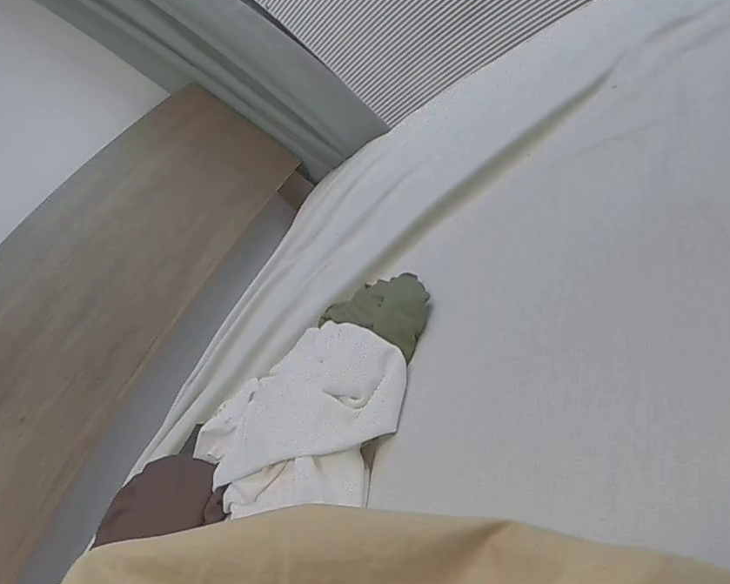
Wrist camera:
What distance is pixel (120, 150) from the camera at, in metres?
Roughly 1.005 metres
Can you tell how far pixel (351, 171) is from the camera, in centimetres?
Roughly 110.7 centimetres
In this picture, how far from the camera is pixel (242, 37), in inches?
Roughly 42.3 inches
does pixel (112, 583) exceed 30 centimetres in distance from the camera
No
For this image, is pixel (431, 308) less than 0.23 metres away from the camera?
No
